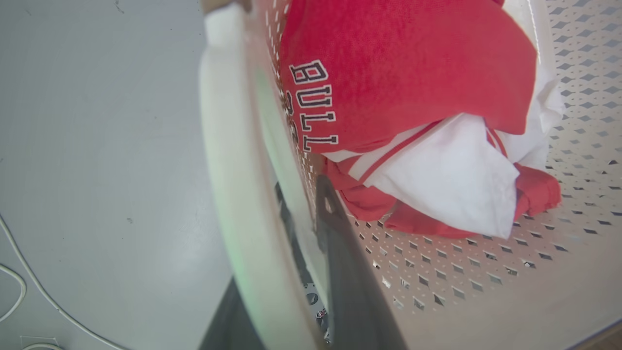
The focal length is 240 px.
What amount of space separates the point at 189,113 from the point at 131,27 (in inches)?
6.75

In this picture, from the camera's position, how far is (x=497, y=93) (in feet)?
0.43

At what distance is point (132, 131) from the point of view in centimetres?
44.2

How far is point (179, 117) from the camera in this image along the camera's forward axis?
447mm

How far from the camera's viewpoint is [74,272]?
44.9 cm

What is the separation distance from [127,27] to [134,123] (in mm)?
167

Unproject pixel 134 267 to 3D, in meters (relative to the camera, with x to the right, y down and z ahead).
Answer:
(-0.359, 0.204, 0.477)

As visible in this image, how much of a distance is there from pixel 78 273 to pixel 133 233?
5.04 inches

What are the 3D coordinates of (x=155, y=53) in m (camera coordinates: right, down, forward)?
(-0.275, -0.205, 0.417)

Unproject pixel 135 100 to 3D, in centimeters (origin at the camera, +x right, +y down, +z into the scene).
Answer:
(-32.0, -12.3, 43.0)

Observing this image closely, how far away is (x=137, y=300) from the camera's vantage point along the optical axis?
0.46 meters

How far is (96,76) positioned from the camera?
1.349 feet

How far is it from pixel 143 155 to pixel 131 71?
154mm

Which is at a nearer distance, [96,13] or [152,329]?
[96,13]

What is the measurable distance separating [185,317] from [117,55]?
0.51m

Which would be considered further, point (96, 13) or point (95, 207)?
point (95, 207)

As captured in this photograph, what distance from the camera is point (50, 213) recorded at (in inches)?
17.87

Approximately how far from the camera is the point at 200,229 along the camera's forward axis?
0.49 m

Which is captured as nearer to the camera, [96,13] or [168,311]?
[96,13]

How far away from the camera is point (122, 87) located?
0.42 m
